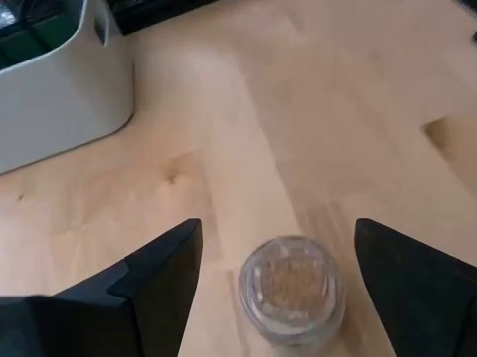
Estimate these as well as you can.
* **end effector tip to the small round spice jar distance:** 19 mm
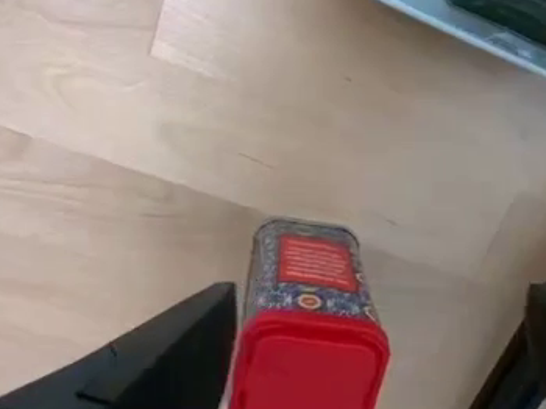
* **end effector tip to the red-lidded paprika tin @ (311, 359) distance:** 55 mm
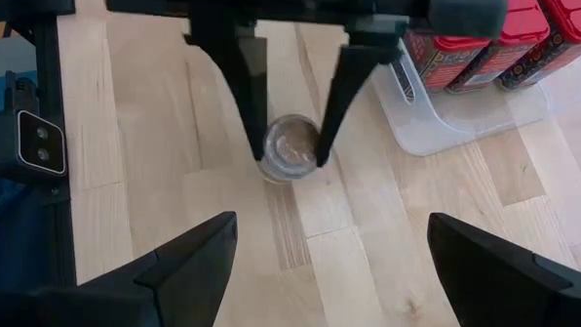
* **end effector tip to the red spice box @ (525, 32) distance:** 237 mm
